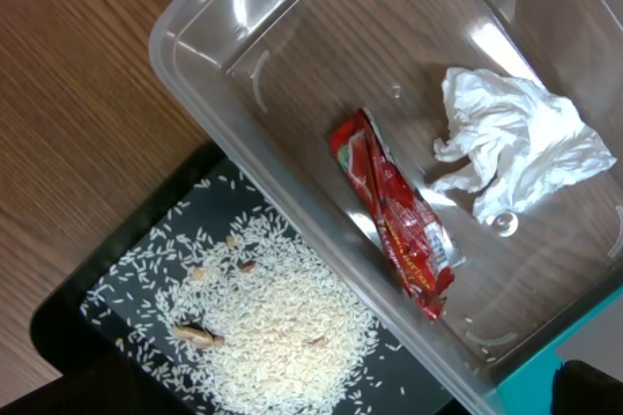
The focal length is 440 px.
Where's the red snack wrapper at pixel 418,246 relative to the claw, left or right? Answer in a sentence.
=> To center on the red snack wrapper at pixel 418,246, the arm must translate right.
Along the gripper's forward direction, how far do the fingertips have left to the white tissue at pixel 535,152? Answer in a sentence.
=> The approach depth from the fingertips to the white tissue at pixel 535,152 is about 0.185 meters.
What is the distance that the fingertips are from the black tray at pixel 69,342? Answer in a sentence.
=> The black tray at pixel 69,342 is located 0.276 meters from the end effector's fingertips.
How far is the white tissue at pixel 535,152 laterally from where the fingertips are? Answer in a sentence.
=> The off-center distance of the white tissue at pixel 535,152 from the gripper centerline is 0.114 meters to the right.
how far in front of the tool tip is the red snack wrapper at pixel 418,246, along the approach
Answer in a sentence.
=> Counting only the direction the gripper points, the red snack wrapper at pixel 418,246 is ahead of the jaw tips by 0.181 meters.
